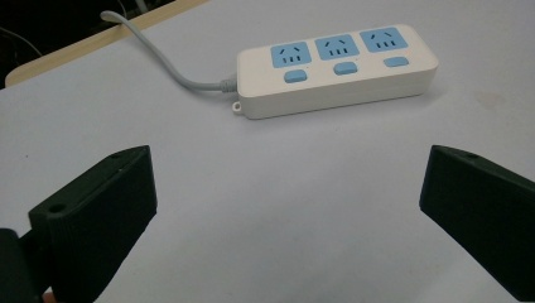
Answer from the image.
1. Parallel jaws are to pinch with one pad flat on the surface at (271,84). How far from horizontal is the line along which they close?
89°
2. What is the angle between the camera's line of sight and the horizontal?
53°
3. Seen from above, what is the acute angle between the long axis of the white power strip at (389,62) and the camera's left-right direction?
4°
